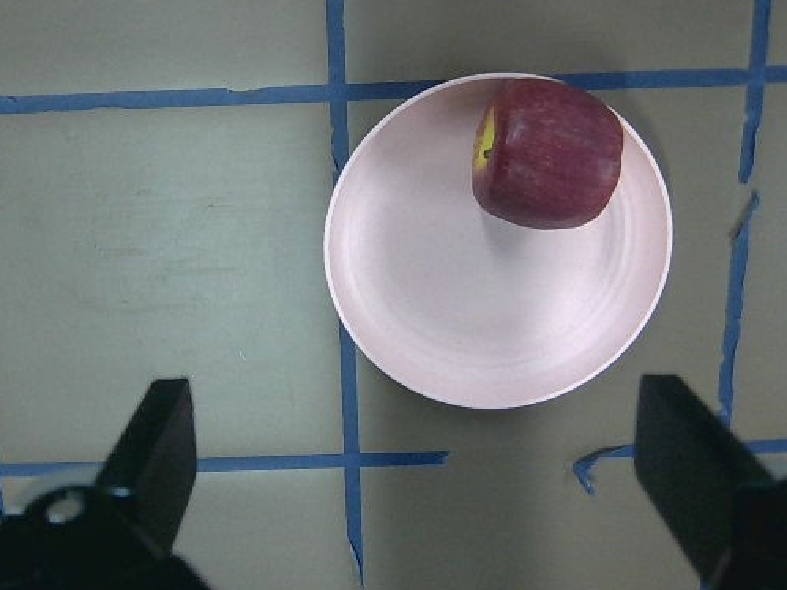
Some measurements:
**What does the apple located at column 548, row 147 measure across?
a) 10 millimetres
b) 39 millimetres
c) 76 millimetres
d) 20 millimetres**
c

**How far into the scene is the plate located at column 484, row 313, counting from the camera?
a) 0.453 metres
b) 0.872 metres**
a

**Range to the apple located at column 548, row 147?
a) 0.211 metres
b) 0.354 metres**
b

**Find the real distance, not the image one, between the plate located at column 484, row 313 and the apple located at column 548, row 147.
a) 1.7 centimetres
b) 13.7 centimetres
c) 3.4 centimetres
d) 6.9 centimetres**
b

